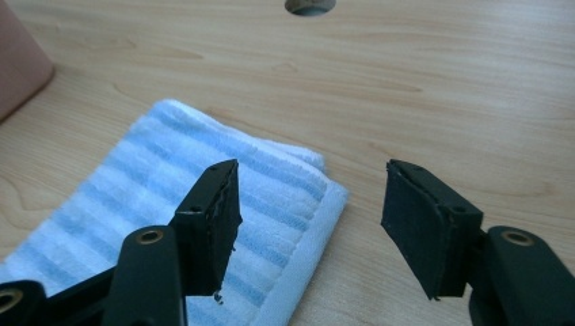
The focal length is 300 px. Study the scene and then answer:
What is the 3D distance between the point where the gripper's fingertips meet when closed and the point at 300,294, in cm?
4.9

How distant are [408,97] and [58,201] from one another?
236mm

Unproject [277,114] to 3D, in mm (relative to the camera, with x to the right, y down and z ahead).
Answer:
(-7, -33, 204)

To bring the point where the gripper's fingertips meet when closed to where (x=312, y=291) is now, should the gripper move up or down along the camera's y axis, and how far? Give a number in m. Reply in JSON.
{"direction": "down", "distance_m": 0.054}

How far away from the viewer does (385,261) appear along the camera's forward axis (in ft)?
0.467

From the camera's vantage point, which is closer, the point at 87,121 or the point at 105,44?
the point at 87,121

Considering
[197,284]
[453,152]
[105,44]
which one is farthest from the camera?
[105,44]

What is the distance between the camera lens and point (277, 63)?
0.236 meters

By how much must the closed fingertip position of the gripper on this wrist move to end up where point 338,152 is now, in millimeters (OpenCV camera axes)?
(23, -13, 69)

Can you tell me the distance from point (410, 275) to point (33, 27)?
1.348 ft

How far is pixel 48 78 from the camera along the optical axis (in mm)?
245

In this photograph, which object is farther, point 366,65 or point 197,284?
point 366,65

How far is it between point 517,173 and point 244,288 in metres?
0.159

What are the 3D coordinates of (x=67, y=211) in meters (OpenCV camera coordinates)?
(-0.111, 0.024, 0.147)

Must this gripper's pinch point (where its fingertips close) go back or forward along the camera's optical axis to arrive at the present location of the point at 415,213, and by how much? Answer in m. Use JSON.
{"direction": "back", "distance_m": 0.030}

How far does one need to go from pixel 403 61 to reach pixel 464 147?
0.280 ft

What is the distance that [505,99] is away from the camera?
19.4 centimetres

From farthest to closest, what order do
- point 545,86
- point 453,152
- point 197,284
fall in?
point 545,86
point 453,152
point 197,284

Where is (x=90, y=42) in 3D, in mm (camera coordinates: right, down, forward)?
(-188, -115, 280)

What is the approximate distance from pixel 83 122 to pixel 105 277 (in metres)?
0.197

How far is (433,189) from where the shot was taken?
79mm

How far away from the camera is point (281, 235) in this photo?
0.134m

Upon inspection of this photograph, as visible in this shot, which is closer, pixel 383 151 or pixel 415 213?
pixel 415 213

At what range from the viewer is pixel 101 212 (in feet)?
0.480

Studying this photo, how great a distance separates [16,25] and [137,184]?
17.7 cm

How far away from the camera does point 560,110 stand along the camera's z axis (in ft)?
0.607

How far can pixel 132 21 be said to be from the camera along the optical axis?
29.6 centimetres
